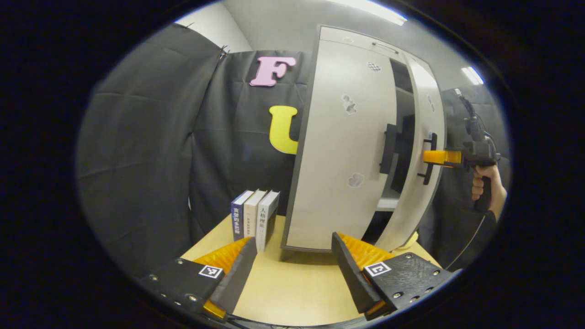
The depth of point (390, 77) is 30.1cm.
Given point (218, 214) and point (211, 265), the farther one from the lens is point (218, 214).
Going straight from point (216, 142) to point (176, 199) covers 49.6cm.
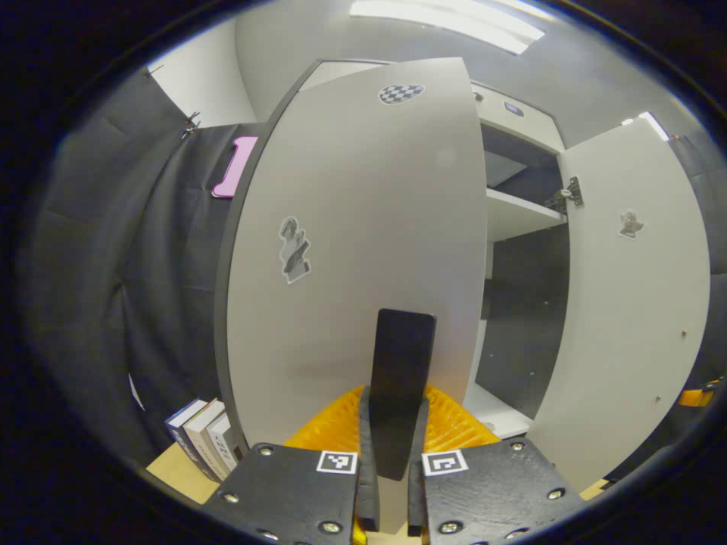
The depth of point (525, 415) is 33.8cm.
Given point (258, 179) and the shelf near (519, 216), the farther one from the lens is the shelf near (519, 216).
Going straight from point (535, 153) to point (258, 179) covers 49.6cm.
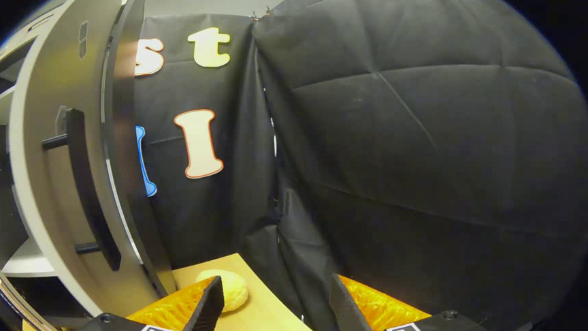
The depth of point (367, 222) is 63.4cm.
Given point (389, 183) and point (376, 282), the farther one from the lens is point (376, 282).
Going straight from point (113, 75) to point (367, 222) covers 75.8cm.
